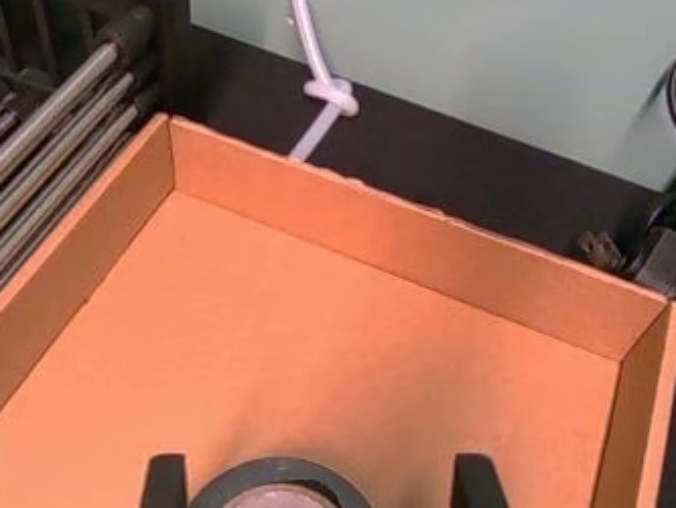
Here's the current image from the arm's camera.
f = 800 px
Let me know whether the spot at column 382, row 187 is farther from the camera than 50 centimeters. no
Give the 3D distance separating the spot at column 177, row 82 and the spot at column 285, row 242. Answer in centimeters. 7.6 centimeters
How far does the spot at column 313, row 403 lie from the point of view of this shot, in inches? 10.8 inches
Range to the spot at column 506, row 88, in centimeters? 36.3 centimeters
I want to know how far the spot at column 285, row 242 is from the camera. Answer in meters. 0.319 meters
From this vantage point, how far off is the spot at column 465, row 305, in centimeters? 30.6 centimeters
